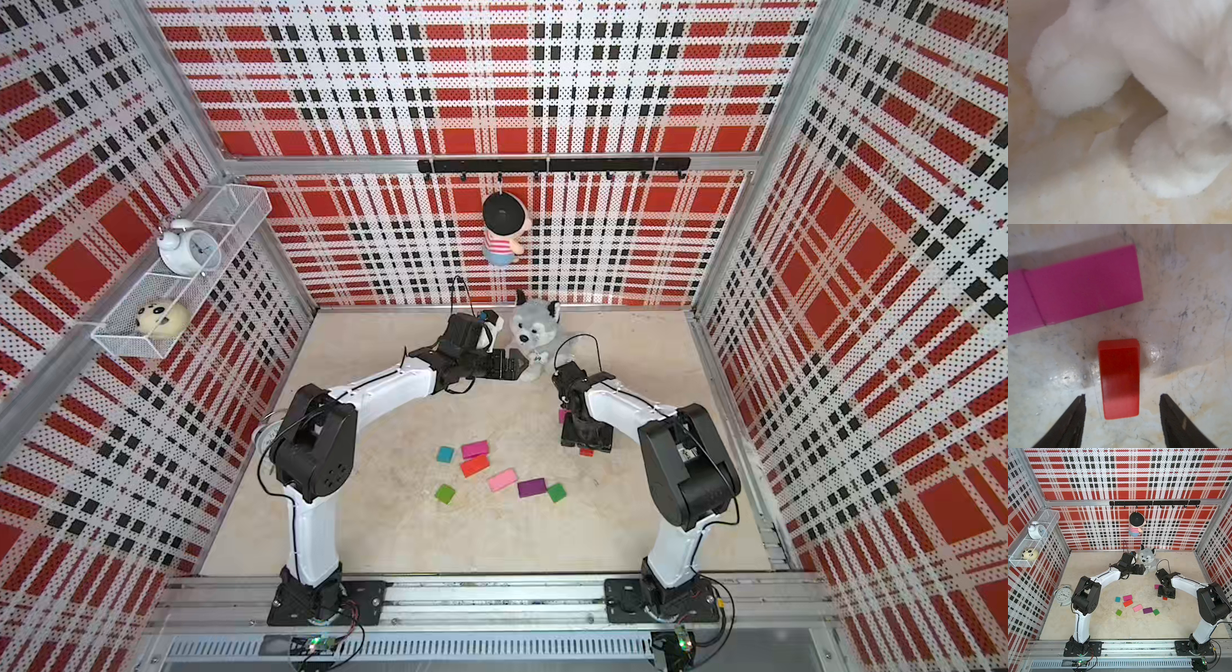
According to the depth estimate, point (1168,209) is 21 centimetres from the camera.
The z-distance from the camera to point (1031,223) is 20 centimetres.
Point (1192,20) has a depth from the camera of 8 centimetres.
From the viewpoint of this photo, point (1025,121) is 21 centimetres away.
